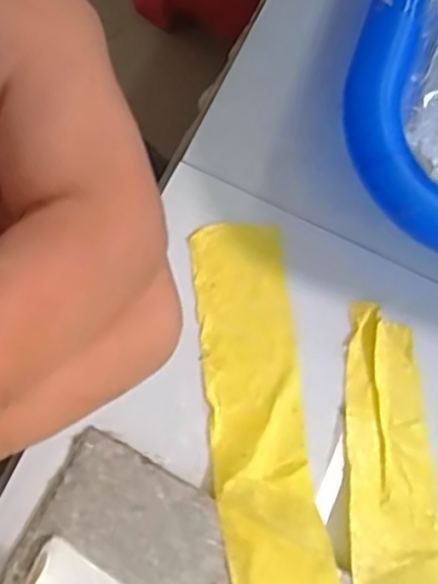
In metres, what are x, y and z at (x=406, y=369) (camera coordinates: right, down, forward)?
(0.040, 0.015, 0.144)

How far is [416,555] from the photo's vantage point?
0.14m

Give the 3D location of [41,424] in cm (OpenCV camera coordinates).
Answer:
(-2.2, 1.6, 8.8)

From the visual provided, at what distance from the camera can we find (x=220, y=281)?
0.477 feet

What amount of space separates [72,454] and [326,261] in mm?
65

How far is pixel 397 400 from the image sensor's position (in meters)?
0.14

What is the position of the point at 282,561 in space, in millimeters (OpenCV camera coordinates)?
(12, 50, 137)

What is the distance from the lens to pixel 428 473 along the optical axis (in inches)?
5.64

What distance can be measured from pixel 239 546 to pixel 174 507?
0.01 meters

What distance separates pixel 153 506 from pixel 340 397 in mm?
43

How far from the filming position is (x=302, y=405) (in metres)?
0.14

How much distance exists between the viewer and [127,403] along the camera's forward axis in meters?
0.14

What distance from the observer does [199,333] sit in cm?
14.4

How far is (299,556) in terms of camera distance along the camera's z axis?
13.7 centimetres

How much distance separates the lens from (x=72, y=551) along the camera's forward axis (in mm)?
136
